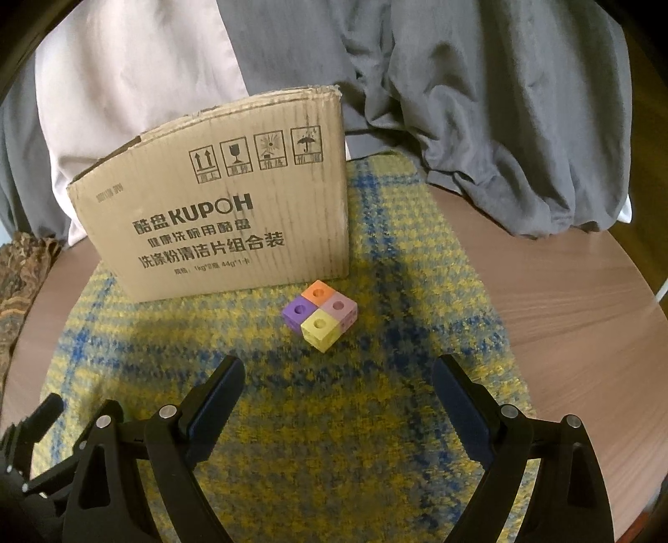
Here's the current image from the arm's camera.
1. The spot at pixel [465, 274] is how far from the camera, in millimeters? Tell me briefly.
It's about 222 millimeters away.
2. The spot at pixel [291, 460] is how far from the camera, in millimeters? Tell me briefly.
It's about 129 millimeters away.
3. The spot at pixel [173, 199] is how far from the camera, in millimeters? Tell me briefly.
It's about 144 millimeters away.
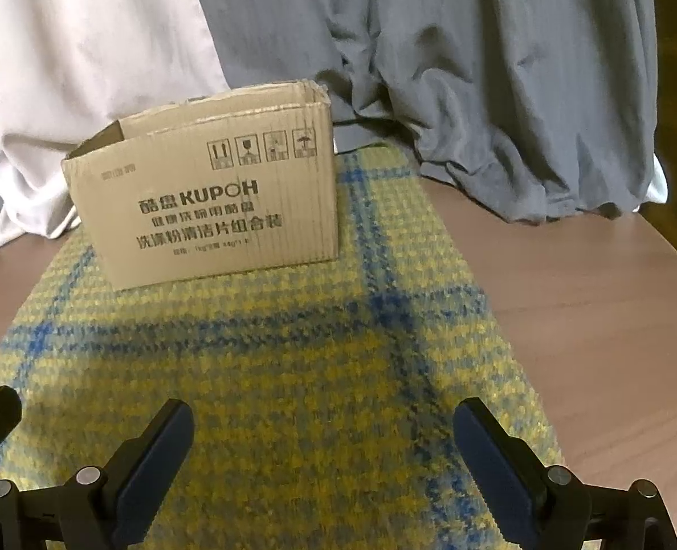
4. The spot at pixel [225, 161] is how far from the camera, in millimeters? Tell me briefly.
It's about 254 millimeters away.
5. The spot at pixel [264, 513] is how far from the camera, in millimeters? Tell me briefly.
It's about 162 millimeters away.
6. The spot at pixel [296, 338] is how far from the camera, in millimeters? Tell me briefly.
It's about 265 millimeters away.
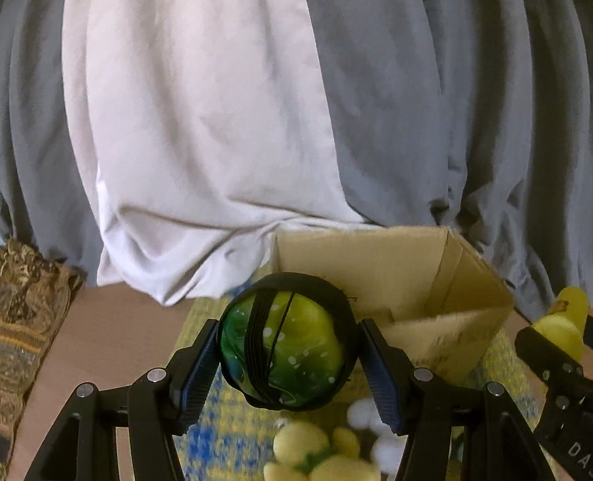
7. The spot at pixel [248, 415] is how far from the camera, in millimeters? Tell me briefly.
It's about 257 millimeters away.
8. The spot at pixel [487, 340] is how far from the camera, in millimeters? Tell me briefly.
It's about 204 millimeters away.
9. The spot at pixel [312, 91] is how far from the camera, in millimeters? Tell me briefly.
It's about 381 millimeters away.
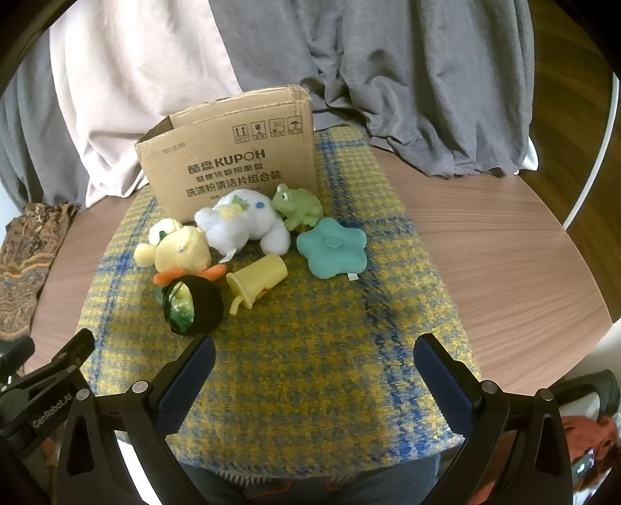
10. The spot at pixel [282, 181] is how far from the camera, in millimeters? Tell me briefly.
It's about 310 millimeters away.
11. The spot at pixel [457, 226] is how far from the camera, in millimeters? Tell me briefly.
It's about 309 millimeters away.
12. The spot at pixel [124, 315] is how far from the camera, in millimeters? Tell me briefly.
It's about 241 millimeters away.
